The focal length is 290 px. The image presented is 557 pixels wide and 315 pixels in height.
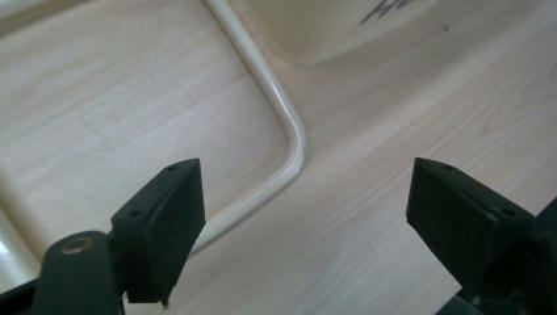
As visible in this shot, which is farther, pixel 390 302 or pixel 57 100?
pixel 390 302

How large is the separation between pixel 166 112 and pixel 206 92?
2.6cm

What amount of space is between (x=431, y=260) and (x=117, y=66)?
22.6 cm

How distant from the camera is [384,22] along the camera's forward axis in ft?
0.639

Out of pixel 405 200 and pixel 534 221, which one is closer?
pixel 534 221

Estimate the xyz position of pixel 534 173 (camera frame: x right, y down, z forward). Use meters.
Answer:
(0.190, 0.012, 0.211)

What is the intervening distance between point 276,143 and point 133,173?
82 millimetres

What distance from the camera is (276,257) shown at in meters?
0.165

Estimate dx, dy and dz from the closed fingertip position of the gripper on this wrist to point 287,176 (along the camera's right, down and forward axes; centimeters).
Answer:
(-0.5, 0.4, 5.8)

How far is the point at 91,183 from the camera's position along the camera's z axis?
0.493 ft

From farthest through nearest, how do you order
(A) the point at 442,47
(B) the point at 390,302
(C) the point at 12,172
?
1. (A) the point at 442,47
2. (B) the point at 390,302
3. (C) the point at 12,172

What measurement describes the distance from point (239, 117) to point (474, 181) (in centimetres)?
12.5

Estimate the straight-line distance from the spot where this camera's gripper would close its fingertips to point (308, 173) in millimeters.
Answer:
62

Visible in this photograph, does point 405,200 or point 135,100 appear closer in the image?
point 135,100

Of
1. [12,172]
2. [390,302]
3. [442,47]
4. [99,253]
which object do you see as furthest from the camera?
[442,47]

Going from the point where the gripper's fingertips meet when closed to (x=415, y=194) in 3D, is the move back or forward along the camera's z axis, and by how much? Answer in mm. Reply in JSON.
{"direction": "back", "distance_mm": 20}

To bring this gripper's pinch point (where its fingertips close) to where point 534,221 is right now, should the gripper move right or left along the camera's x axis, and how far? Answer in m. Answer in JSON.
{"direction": "right", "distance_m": 0.047}

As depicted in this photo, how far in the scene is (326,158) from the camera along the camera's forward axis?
0.179 m

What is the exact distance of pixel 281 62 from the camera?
0.181 metres

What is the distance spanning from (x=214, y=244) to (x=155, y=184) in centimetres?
9.0

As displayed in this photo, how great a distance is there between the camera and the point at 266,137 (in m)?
0.173

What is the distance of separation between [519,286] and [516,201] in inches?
7.15

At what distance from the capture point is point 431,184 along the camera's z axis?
3.35 inches

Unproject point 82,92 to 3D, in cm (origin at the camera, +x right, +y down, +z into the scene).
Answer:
(-10.8, -3.6, 15.5)

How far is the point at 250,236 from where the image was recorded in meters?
0.163

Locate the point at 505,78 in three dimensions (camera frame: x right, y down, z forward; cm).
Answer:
(17.4, -6.1, 21.7)

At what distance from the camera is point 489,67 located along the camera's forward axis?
0.706 ft
